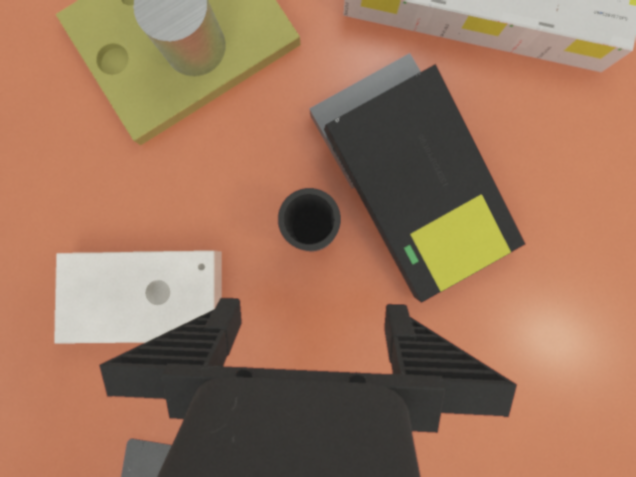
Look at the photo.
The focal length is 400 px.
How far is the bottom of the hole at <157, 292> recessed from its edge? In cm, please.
1.0
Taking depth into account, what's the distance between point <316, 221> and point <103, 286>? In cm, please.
13.6
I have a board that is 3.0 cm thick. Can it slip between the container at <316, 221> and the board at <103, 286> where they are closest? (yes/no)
yes
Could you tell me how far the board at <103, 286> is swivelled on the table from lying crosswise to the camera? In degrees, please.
1
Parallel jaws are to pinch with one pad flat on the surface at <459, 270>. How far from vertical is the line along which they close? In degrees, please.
9
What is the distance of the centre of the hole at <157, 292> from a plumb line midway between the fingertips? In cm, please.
9.6
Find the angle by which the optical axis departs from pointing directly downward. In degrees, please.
4
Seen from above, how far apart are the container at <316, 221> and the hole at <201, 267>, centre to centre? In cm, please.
7.2
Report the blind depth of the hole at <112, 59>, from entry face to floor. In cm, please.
0.6
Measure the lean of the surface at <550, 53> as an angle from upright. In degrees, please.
0
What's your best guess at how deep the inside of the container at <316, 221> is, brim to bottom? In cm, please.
4.6
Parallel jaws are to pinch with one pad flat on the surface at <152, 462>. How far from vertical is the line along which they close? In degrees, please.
0
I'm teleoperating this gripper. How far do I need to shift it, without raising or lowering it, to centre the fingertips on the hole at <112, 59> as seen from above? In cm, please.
20.2
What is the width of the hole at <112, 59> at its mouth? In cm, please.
2.1
